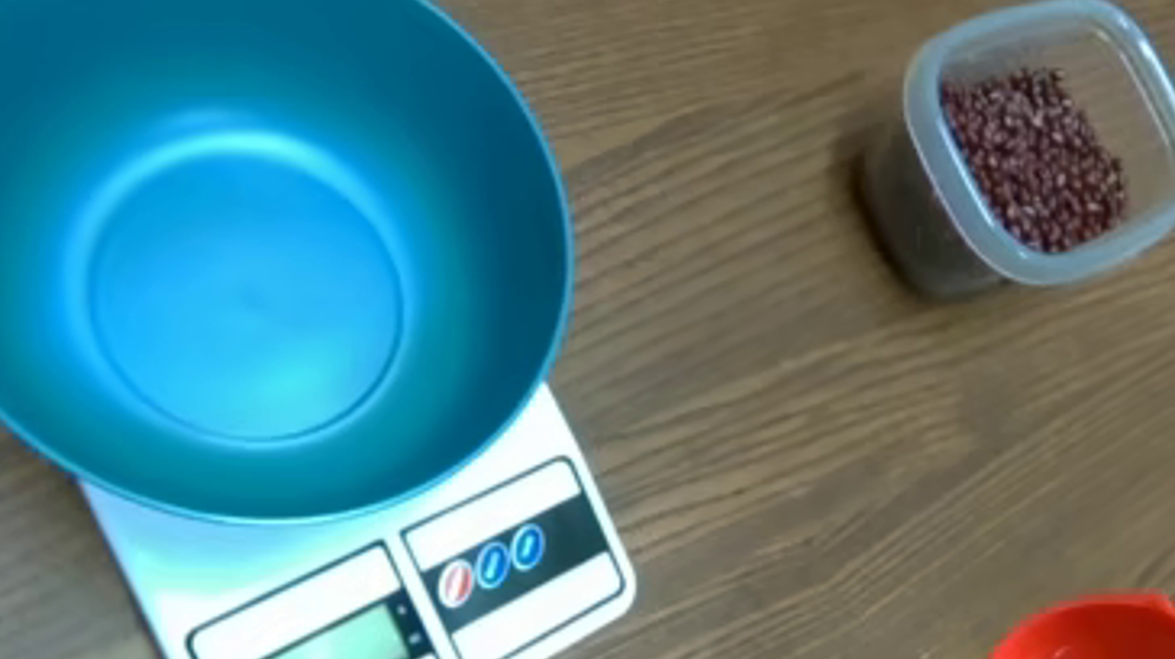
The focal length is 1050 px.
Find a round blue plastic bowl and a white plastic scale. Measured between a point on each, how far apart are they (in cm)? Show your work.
Round blue plastic bowl: at (230, 214), depth ≈ 33.0 cm
White plastic scale: at (340, 628), depth ≈ 33.8 cm
Offset across the image ≈ 13.5 cm
Depth offset = 33.8 - 33.0 = 0.8 cm
Distance = √(offset across the image² + depth offset²) = √(13.5² + 0.8²) = 13.5 cm
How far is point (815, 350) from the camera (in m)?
0.47
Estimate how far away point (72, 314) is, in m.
0.30
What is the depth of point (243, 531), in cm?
32.8
